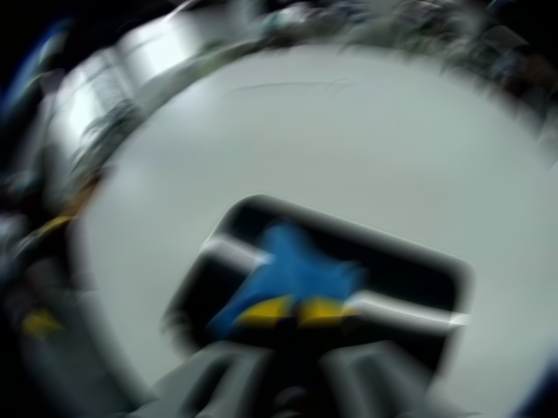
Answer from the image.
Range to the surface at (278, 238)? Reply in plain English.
The surface at (278, 238) has a depth from the camera of 12.9 cm.
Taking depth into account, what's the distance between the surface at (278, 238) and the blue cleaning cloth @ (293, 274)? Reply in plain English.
The surface at (278, 238) and the blue cleaning cloth @ (293, 274) sit about 2.8 cm from each other.
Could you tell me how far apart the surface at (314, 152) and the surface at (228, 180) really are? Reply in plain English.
Taking depth into account, the surface at (314, 152) and the surface at (228, 180) are 10.9 cm apart.
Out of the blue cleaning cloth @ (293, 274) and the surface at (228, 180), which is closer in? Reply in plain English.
In the depth comparison of the blue cleaning cloth @ (293, 274) and the surface at (228, 180), the closer one is the blue cleaning cloth @ (293, 274).
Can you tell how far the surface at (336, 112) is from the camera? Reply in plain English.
The camera sees the surface at (336, 112) at a depth of 25.9 cm.
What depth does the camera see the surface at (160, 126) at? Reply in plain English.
The surface at (160, 126) sits 46.3 cm from the camera.
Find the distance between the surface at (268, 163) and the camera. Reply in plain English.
Relative to the camera, the surface at (268, 163) sits at a depth of 22.3 cm.
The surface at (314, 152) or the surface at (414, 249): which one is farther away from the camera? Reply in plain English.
Out of the surface at (314, 152) and the surface at (414, 249), the one further from the camera is the surface at (314, 152).
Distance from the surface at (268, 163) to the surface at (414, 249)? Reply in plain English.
Straight-line distance, the surface at (414, 249) to the surface at (268, 163): 18.0 cm.
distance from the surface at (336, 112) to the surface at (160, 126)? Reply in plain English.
The distance of the surface at (336, 112) from the surface at (160, 126) is about 51.3 cm.
